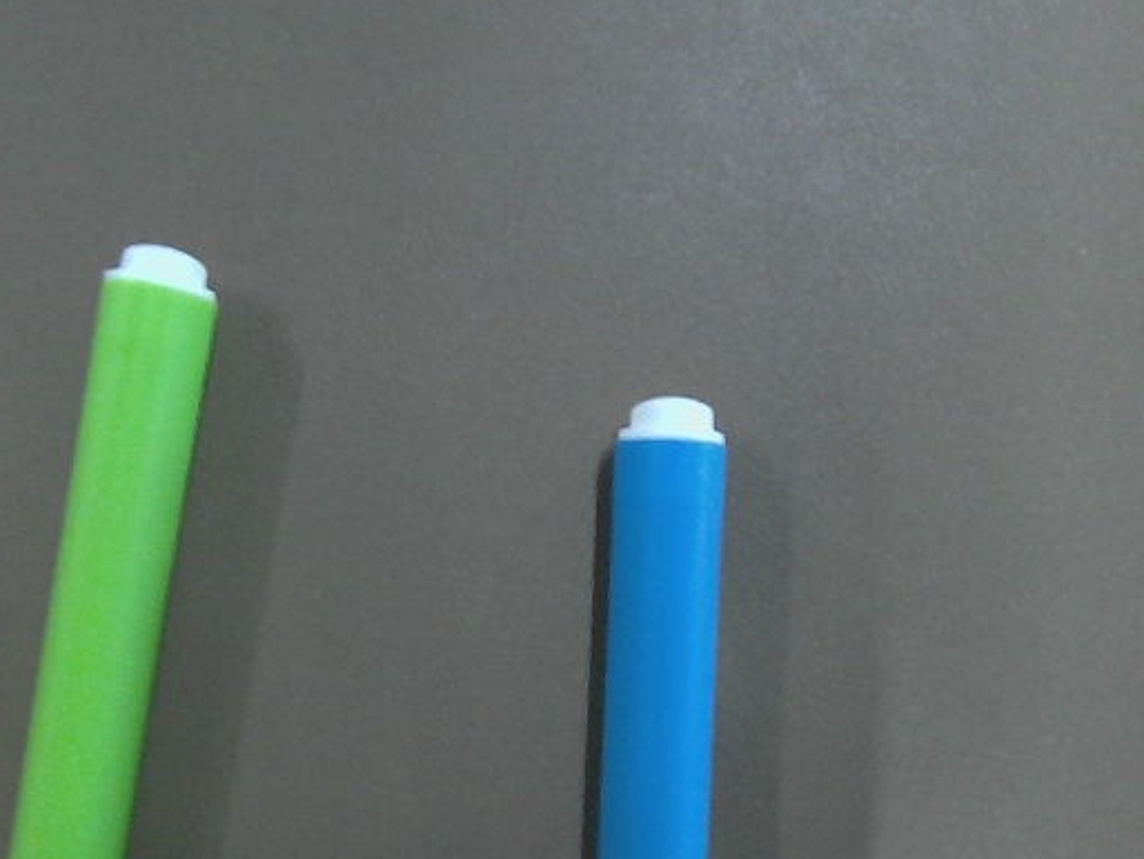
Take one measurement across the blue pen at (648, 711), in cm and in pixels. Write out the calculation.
Physical span ~ 1.5 cm
Edges: (603, 709), (712, 714)
Span in pixels = sqrt((712 - 603)**2 + (714 - 709)**2) = 109 px
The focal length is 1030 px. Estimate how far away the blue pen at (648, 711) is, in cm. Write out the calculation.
Depth = focal length * physical span / span in pixels = 1030 * 1.5 / 109 = 14.2 cm
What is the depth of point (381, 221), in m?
0.156
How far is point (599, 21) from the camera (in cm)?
15.7
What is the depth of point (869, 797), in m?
0.155
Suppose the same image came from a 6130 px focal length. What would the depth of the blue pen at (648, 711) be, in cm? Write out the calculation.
Depth = focal length * physical span / span in pixels = 6130 * 1.5 / 109 = 84.4 cm
